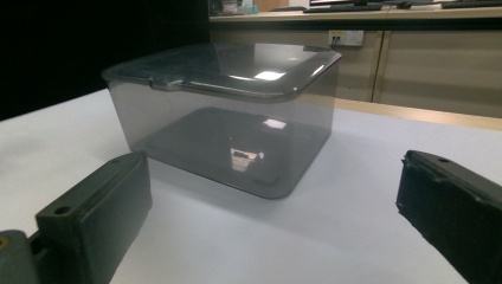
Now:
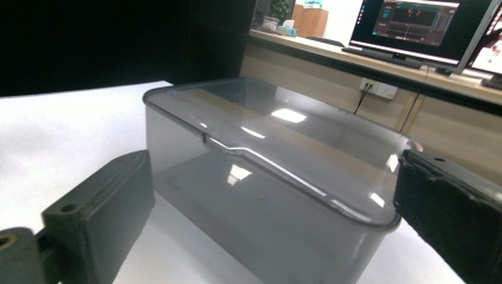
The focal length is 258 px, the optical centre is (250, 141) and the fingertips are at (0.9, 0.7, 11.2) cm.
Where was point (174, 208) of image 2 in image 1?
[165, 164]
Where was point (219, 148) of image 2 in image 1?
[162, 89]
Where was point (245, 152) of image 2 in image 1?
[180, 83]
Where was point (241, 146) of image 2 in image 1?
[176, 80]
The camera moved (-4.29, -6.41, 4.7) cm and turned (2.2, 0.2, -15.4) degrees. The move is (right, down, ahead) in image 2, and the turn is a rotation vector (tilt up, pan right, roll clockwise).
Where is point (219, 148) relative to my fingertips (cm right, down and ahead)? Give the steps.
In image 1: (162, 89)
Lens distortion: small
Corrected for the turn = (162, 89) rotated by (-2.2, -0.2, 15.4) degrees = (177, 78)
Parallax in y = 78 - 148 = -70 px
Pixels from centre = 78 - 141 = -63 px
Depth = (focal length × move down - pixels from centre × move ahead) / parallax = (258 × (-6.41) - (-63) × 4.7) / (-70) = (-1653.78 - (-296.1)) / (-70) = -1357.68 / (-70) = 19.4 cm
Right of the camera = (x - centre x) × depth / focal length = (219 - 250) × 19.4 / 258 = -2.3 cm
Down from the camera = (y - centre y) × depth / focal length = (148 - 141) × 19.4 / 258 = 0.5 cm
From the fingertips = (right, down, depth) - fingertips = (-2.3, 0.5, 19.4) - (0.9, 0.7, 11.2) = (-3.2, -0.2, 8.2) cm
Would the fingertips close on that exact spot? no
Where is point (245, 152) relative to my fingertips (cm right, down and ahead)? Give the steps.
In image 1: (180, 83)
Lens distortion: small
Corrected for the turn = (180, 83) rotated by (-2.2, -0.2, 15.4) degrees = (196, 77)
Parallax in y = 77 - 152 = -75 px
Pixels from centre = 77 - 141 = -64 px
Depth = (focal length × move down - pixels from centre × move ahead) / parallax = (258 × (-6.41) - (-64) × 4.7) / (-75) = (-1653.78 - (-300.8)) / (-75) = -1352.98 / (-75) = 18.0 cm
Right of the camera = (x - centre x) × depth / focal length = (245 - 250) × 18.0 / 258 = -0.3 cm
Down from the camera = (y - centre y) × depth / focal length = (152 - 141) × 18.0 / 258 = 0.8 cm
From the fingertips = (right, down, depth) - fingertips = (-0.3, 0.8, 18.0) - (0.9, 0.7, 11.2) = (-1.2, 0.1, 6.8) cm
Would the fingertips close on that exact spot? no
